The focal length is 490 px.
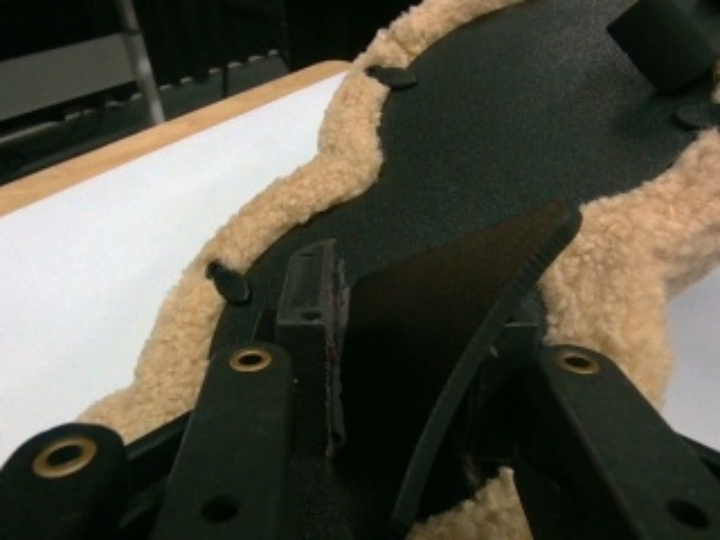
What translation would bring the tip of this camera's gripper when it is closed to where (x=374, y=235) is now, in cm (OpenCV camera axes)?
(-0.1, -1.1, 1.9)

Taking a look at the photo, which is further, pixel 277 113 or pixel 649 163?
pixel 277 113

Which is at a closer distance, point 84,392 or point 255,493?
point 255,493

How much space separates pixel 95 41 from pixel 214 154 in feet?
4.718

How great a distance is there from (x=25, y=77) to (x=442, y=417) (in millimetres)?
1798

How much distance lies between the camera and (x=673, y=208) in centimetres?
9.8

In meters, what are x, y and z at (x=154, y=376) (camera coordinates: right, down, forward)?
(-0.053, 0.028, 0.124)

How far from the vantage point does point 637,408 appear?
64 mm

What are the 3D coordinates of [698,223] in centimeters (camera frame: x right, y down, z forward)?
(6.4, -0.9, 9.5)

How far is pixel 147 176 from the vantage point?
0.354 metres

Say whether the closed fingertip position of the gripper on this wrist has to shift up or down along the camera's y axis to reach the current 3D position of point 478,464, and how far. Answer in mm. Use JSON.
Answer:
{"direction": "down", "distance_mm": 30}

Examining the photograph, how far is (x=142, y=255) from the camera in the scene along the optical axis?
0.281 m

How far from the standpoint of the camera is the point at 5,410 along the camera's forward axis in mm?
201

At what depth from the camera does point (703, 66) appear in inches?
4.08

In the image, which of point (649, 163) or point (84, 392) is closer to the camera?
point (649, 163)

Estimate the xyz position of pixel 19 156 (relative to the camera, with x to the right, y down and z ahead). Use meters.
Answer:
(-1.171, -0.391, 1.617)

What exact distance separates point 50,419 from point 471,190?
192mm

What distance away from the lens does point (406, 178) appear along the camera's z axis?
0.141 m

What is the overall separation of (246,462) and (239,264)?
0.096m

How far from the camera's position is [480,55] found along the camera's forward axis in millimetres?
165

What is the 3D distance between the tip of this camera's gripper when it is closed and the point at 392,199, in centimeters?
3.4

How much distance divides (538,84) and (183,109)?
1.962 meters

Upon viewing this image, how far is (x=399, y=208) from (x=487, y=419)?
0.224 ft

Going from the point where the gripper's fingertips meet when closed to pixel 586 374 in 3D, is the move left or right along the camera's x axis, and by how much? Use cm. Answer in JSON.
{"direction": "right", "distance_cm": 2.7}

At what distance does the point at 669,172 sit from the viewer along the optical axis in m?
0.104

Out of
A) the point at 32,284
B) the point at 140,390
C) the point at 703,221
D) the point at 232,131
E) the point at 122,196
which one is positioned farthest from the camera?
the point at 232,131

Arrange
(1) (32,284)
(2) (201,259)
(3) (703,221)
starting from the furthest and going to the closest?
(1) (32,284), (2) (201,259), (3) (703,221)
